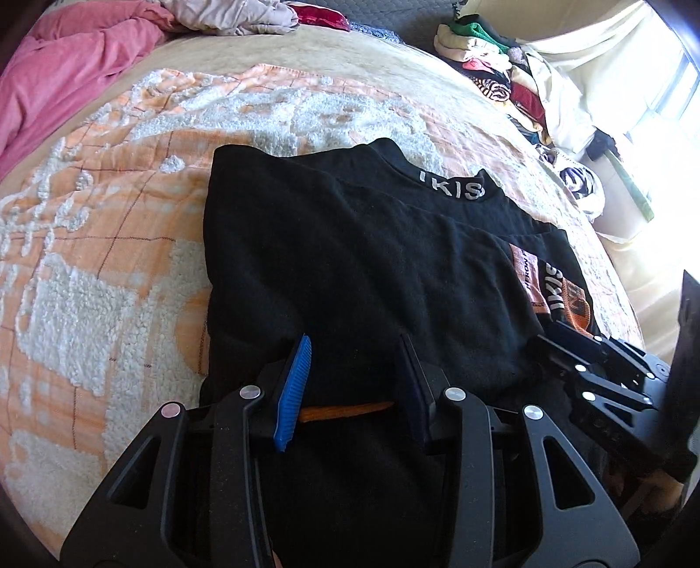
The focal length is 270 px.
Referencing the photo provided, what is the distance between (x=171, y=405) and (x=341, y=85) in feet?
1.440

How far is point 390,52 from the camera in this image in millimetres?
747

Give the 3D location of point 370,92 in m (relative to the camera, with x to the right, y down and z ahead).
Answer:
(0.034, -0.300, 0.359)

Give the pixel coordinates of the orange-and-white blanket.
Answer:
(109, 244)

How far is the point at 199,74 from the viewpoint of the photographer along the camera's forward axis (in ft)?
0.810

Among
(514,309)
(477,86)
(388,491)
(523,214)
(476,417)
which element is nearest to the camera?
(476,417)

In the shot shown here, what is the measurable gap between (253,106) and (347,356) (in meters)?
0.273

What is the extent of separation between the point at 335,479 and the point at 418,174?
0.772ft

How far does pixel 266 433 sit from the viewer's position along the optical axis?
0.062 metres

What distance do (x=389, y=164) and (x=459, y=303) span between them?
0.132 metres

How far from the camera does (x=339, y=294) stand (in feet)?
0.411

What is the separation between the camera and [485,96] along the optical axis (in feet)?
3.472

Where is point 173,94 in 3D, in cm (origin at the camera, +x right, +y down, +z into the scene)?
(-20.7, -21.8, 21.1)

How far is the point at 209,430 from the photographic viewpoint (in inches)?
2.44

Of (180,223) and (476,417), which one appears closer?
(476,417)

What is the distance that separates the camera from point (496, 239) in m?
0.205

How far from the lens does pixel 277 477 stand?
8.8cm

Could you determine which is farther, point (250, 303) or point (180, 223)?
point (180, 223)
